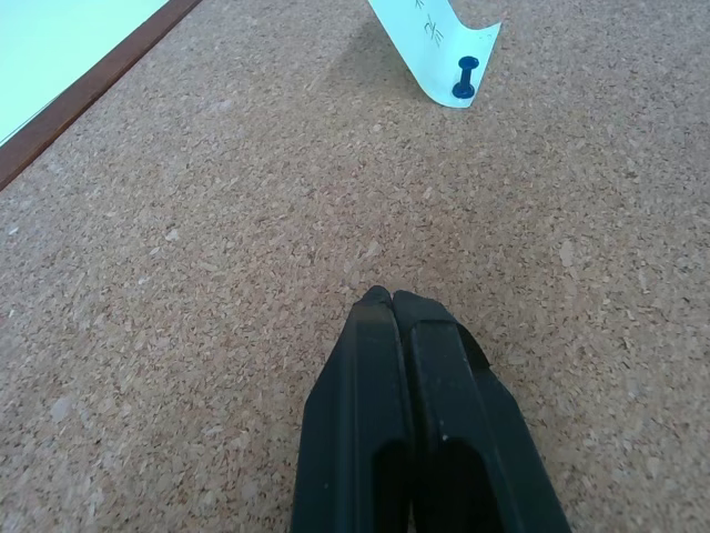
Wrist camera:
The camera is separated from the spot at pixel column 661, row 181 by 4.7 in.
The dark pushpin seen at column 465, row 78 and the spot at pixel column 697, row 76 sit about 3.0 in from each other.
A string stretched from the spot at pixel column 56, row 438 to the spot at pixel column 200, row 76 would measure 5.9 in.
Measured from the camera, the farther of the spot at pixel column 56, row 438 and the dark pushpin seen at column 465, row 78 is the dark pushpin seen at column 465, row 78.
The Euclidean distance from the spot at pixel column 661, row 181 to the spot at pixel column 322, row 171 measures 3.9 in.
The depth of the spot at pixel column 697, row 76 is 5.6 in.
Of the spot at pixel column 467, row 96 and the spot at pixel column 616, row 464, the one in front from the camera's view is the spot at pixel column 616, row 464.
